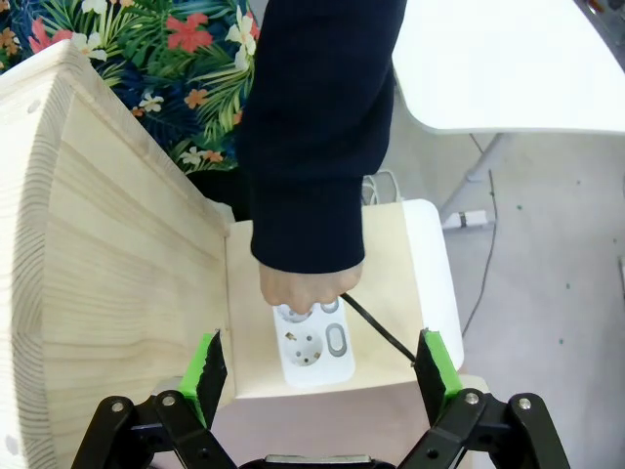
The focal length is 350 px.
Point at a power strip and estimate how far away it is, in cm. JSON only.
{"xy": [314, 343], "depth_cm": 32.5}
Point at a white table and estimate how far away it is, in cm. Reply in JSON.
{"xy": [508, 59], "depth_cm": 53.4}
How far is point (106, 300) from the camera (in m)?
0.159
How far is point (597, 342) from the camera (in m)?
1.167
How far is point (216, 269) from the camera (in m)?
0.354
